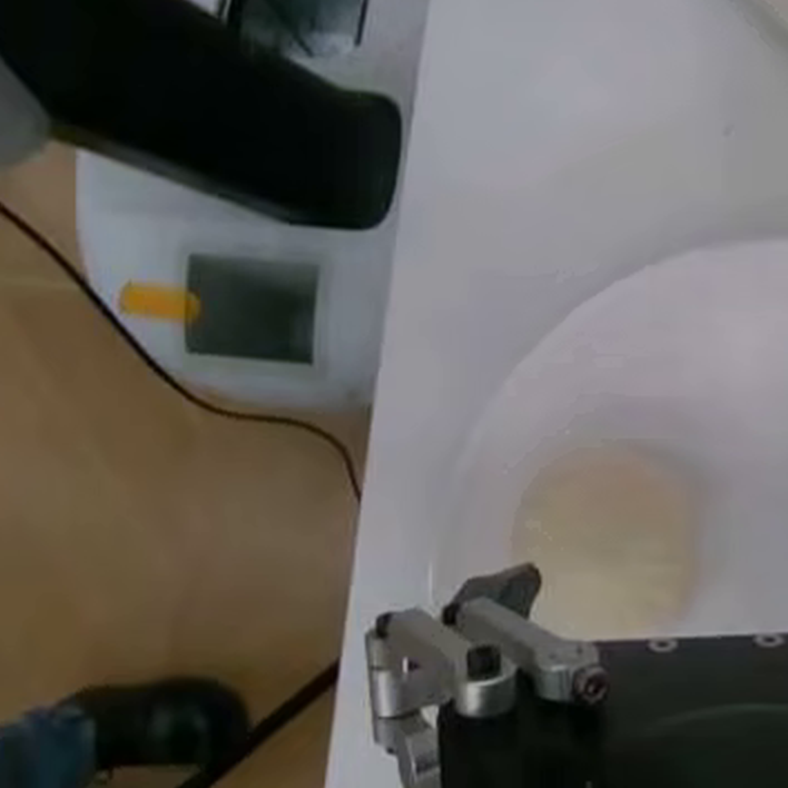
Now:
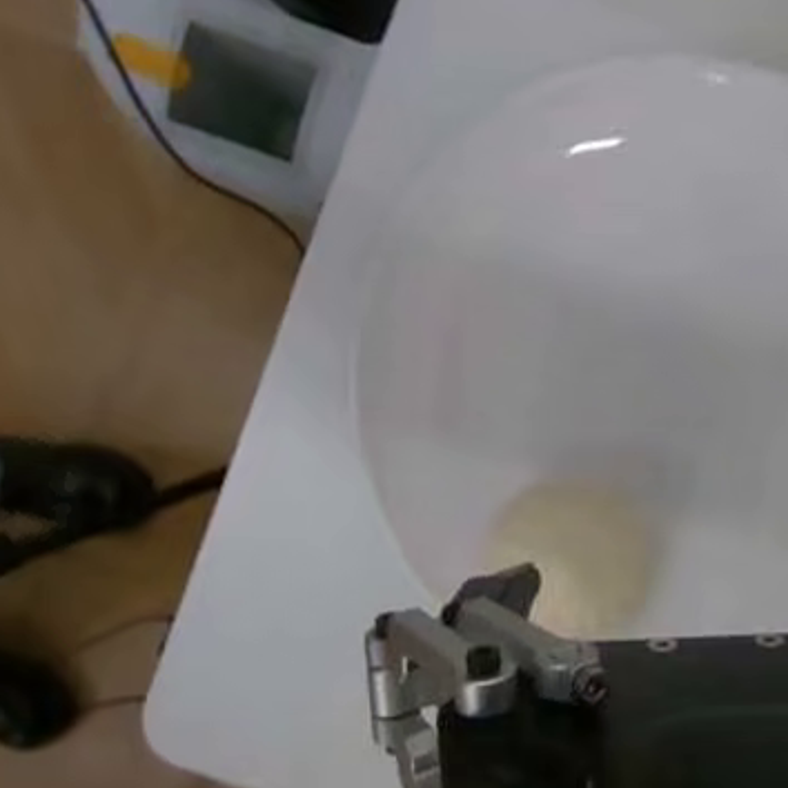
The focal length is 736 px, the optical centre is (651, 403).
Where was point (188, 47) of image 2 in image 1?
[193, 280]
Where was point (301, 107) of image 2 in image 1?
[311, 308]
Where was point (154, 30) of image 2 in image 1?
[158, 271]
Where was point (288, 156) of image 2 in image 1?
[308, 358]
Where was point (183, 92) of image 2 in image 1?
[196, 323]
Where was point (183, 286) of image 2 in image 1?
[234, 497]
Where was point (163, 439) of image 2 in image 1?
[245, 655]
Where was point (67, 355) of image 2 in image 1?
[138, 591]
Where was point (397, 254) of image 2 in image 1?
[455, 533]
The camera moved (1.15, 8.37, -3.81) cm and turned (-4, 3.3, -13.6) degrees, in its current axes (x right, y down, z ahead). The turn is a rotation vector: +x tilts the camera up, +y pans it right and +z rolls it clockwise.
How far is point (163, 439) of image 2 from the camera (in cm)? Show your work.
Same point in image 1: (245, 655)
Lens distortion: small
With the camera's turn undone = (245, 655) rotated by (4, -3.3, 13.6) degrees = (152, 499)
Shift in y = 499 - 439 = 60 px
Pixels from centre = 499 - 403 = 96 px
Depth = (focal length * move down - pixels from centre * move ahead) / shift = (736 * 8.37 - 96 * (-3.81)) / 60 = (6160.32 - (-365.76)) / 60 = 6526.08 / 60 = 108.8 cm
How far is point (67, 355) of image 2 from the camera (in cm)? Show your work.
Same point in image 1: (138, 591)
Lens distortion: too large to triangulate
Estimated depth ≈ 107.4 cm
